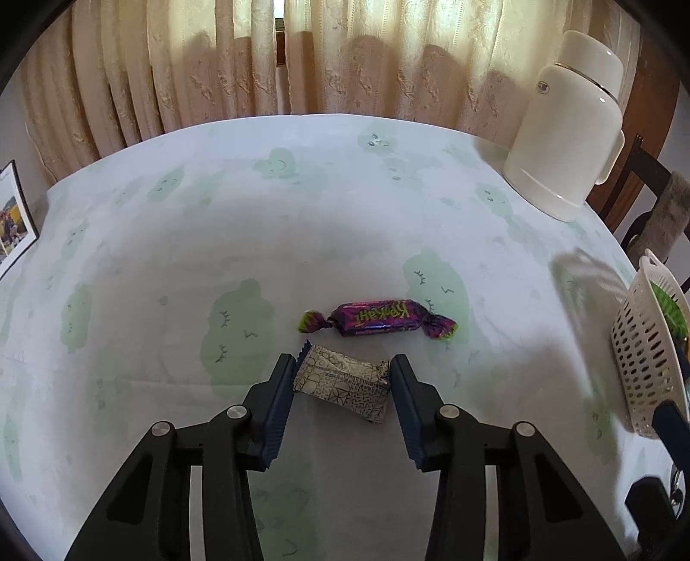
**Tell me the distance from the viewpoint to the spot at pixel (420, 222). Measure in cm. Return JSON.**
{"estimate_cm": 19.8}

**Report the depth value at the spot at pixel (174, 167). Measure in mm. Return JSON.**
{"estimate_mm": 238}

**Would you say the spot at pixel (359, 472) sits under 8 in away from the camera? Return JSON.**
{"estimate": true}

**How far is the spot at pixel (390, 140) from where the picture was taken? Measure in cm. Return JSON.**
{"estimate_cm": 28.0}

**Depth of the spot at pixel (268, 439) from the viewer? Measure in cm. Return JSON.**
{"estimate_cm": 7.1}

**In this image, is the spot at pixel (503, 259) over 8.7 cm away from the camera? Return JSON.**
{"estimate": true}

